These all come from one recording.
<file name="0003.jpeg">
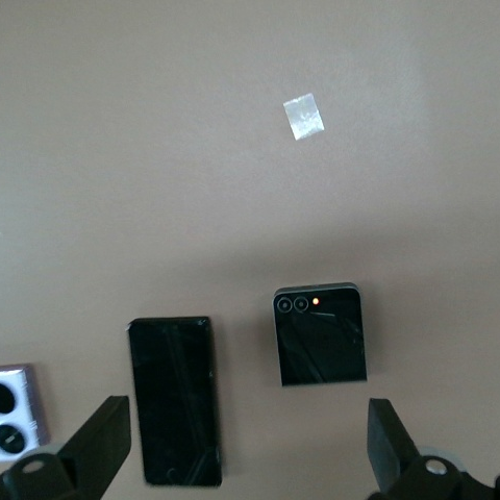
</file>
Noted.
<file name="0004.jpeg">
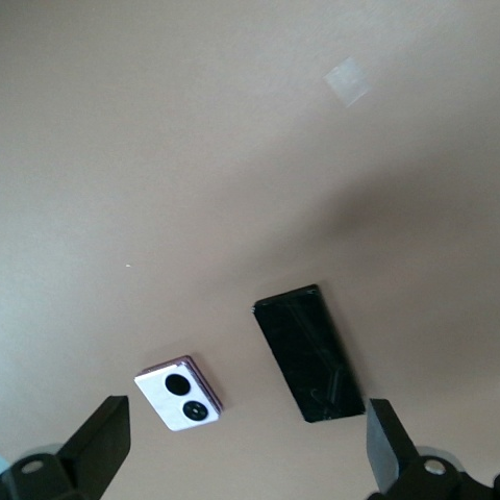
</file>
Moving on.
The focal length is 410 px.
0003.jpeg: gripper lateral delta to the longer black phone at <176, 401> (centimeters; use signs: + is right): -7.6
